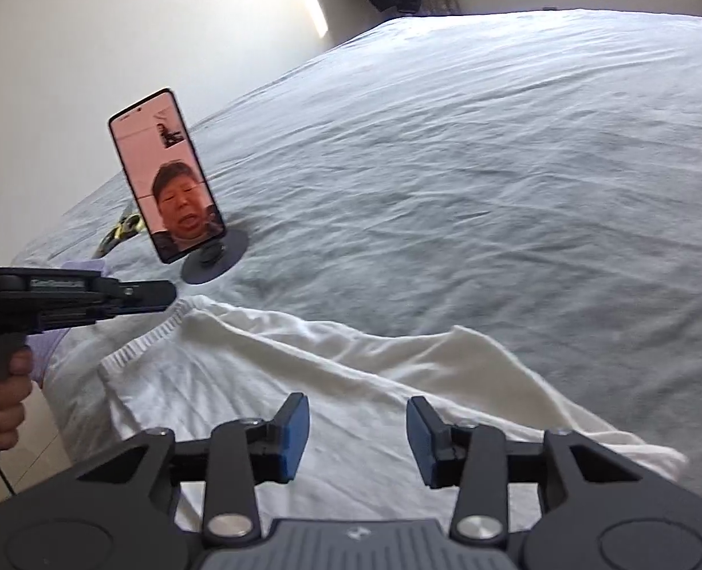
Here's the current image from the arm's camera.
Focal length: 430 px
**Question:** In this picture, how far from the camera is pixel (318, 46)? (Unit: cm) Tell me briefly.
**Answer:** Roughly 213.2 cm.

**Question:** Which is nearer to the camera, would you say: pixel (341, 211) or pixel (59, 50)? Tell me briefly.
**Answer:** pixel (341, 211)

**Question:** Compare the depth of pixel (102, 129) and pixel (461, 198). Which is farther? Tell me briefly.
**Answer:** Pixel (102, 129) is further away.

